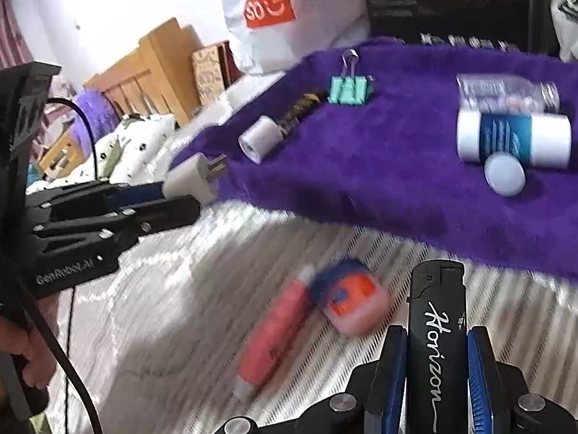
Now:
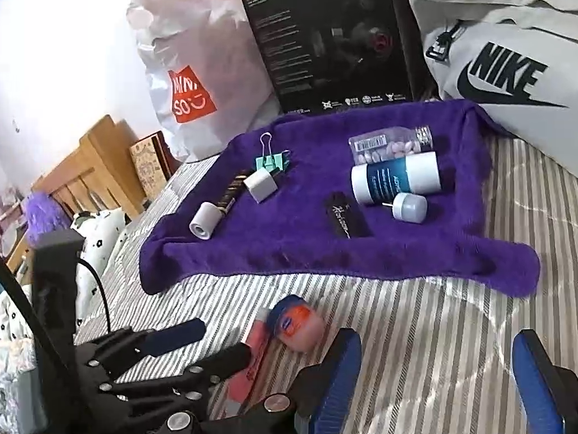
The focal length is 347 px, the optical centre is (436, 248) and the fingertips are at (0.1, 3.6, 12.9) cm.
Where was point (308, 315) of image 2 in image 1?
[372, 291]
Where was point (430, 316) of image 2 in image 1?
[535, 326]
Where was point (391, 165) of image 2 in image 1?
[511, 120]
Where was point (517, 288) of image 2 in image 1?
out of view
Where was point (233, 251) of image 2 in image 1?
[284, 181]
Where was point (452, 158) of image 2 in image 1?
out of view
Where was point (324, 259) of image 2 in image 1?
[403, 218]
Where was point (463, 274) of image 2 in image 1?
out of view
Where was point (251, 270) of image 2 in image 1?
[302, 210]
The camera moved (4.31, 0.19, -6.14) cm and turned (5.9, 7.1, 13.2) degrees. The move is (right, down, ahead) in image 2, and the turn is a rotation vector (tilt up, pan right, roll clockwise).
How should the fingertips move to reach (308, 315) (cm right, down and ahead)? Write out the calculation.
In image 1: (372, 291)
Lens distortion: too large to triangulate
Estimated depth ≈ 22.5 cm
Right of the camera ≈ -8.9 cm
Down from the camera ≈ 4.6 cm
Offset = (right, down, depth) - fingertips = (-8.9, 4.6, 22.5) - (0.1, 3.6, 12.9) = (-9.0, 1.0, 9.6) cm
Between the fingers? no
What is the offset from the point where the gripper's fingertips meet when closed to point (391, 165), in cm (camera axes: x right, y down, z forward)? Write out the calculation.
In image 1: (511, 120)
Lens distortion: too large to triangulate
Estimated depth ≈ 28.2 cm
Right of the camera ≈ -3.8 cm
Down from the camera ≈ -6.9 cm
Offset = (right, down, depth) - fingertips = (-3.8, -6.9, 28.2) - (0.1, 3.6, 12.9) = (-3.9, -10.5, 15.3) cm
Between the fingers? no
